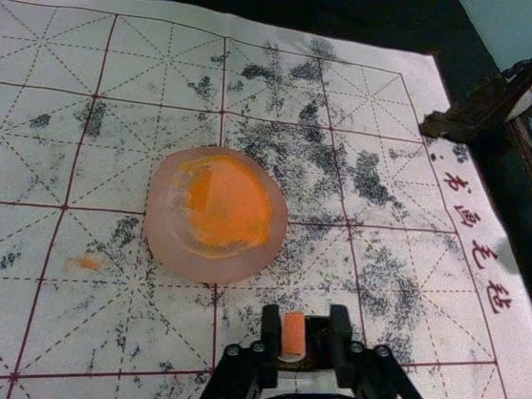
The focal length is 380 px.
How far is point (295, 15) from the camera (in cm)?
41.8
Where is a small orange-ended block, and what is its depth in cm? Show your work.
Position in the image: (291, 334)
Edges: (293, 311), (293, 360)
Apparent span = 360 − 311 = 49 px
Real span ≈ 1.9 cm
Depth = focal length × real span / apparent span = 380 × 1.9 / 49 = 14.7 cm
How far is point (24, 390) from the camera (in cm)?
18.6
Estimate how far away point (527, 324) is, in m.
0.29
